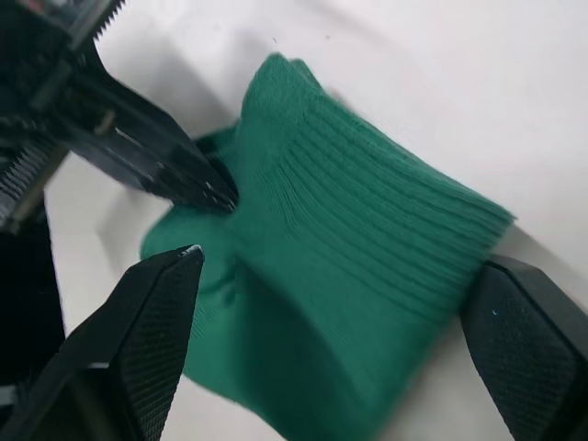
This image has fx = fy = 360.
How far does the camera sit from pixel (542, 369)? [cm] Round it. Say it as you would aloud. six centimetres
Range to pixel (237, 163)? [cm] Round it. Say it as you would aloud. thirteen centimetres
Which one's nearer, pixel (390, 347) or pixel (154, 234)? pixel (390, 347)
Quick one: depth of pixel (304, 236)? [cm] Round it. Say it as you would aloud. ten centimetres
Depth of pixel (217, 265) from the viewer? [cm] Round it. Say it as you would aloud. twelve centimetres
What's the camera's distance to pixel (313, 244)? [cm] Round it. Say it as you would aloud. ten centimetres
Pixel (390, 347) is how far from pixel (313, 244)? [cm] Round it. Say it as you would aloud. three centimetres
